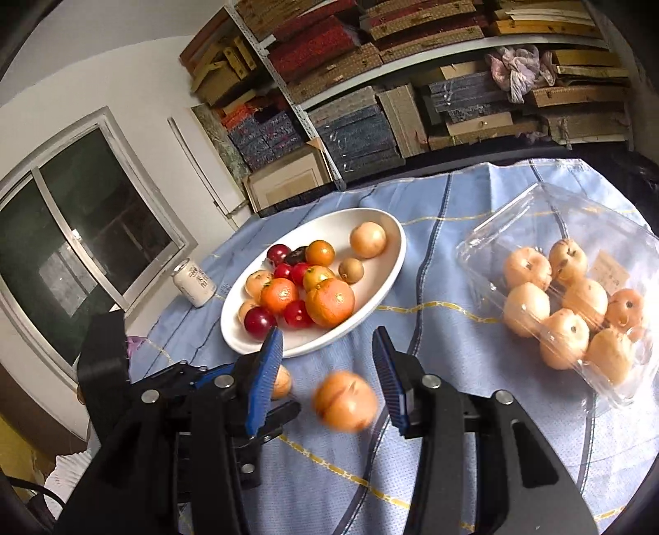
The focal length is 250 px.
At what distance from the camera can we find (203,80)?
4.040 ft

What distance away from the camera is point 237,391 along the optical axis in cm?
7.3

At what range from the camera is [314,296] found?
0.235 meters

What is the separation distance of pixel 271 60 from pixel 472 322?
1.455 m

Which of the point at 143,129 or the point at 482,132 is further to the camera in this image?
the point at 143,129

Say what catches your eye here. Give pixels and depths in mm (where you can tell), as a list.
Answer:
- clear box (515, 218)
- motion-blurred round orange-tan fruit (346, 400)
- light-blue cloth (436, 350): 180 mm

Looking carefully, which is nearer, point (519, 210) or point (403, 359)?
point (403, 359)

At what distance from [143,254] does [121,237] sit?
180 millimetres

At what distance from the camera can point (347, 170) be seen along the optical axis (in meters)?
1.416

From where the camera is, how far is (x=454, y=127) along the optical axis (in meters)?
0.963

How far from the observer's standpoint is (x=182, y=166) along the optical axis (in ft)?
4.389

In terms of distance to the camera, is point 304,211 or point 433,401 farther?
point 304,211

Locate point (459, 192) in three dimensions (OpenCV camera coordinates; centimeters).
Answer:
(20.8, -12.3, 34.3)

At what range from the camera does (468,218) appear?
11.20 inches

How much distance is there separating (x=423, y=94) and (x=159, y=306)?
1814 millimetres

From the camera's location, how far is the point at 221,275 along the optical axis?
534 mm

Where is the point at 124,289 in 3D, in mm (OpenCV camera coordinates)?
(-1156, 109, 1115)

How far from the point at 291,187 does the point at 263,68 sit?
843 millimetres
